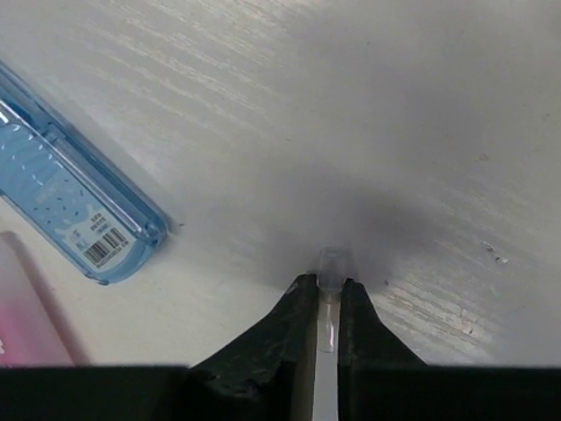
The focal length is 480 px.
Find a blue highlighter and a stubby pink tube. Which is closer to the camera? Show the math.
Blue highlighter: at (34, 158), depth: about 12.1 cm
Stubby pink tube: at (6, 324), depth: about 14.1 cm
Compare the depths: 12.1 < 14.1
Answer: blue highlighter
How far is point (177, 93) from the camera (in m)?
0.127
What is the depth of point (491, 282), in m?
0.151
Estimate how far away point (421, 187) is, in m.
0.138
